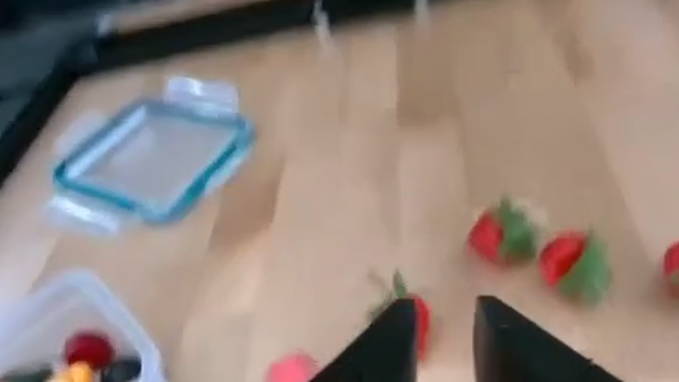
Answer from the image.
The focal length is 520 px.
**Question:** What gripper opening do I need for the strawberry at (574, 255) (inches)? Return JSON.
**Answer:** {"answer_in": 1.4}

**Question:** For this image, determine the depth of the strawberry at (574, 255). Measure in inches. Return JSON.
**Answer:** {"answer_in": 10.4}

